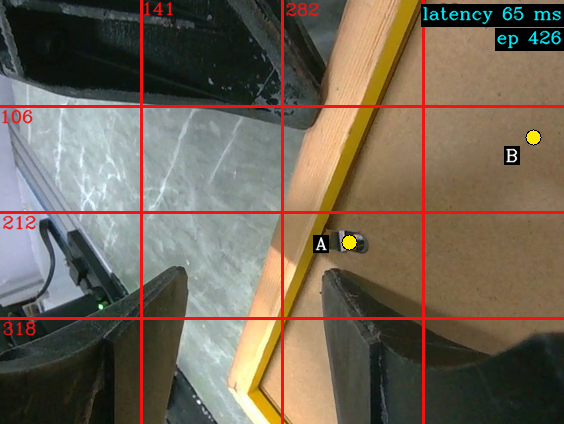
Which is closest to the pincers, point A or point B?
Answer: point A
